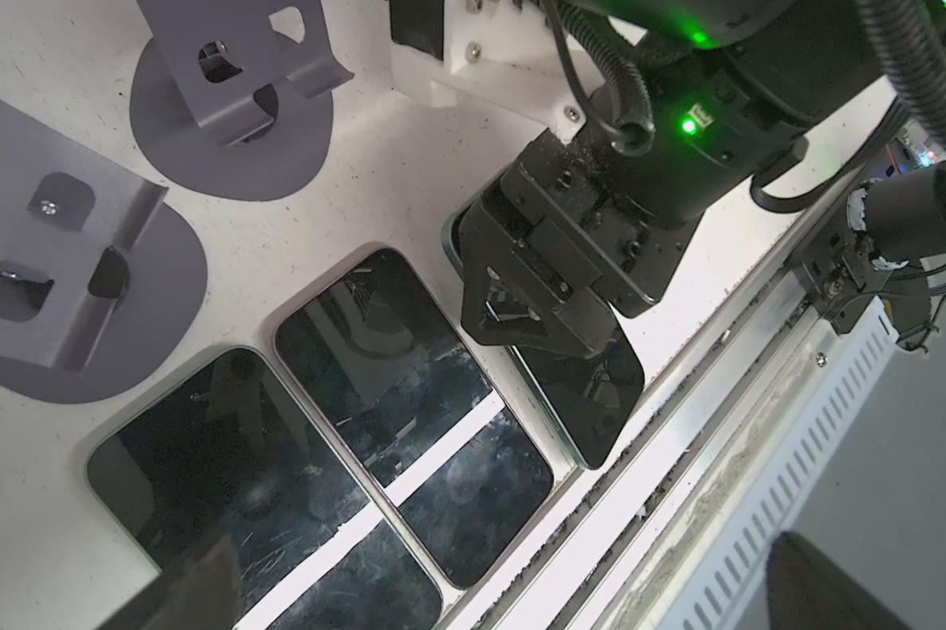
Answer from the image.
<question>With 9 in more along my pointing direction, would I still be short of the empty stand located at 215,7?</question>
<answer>no</answer>
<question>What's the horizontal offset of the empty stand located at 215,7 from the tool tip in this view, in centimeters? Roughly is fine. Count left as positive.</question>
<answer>+9</answer>
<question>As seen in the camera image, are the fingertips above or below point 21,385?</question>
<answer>below</answer>
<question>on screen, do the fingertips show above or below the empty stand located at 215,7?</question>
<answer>below</answer>
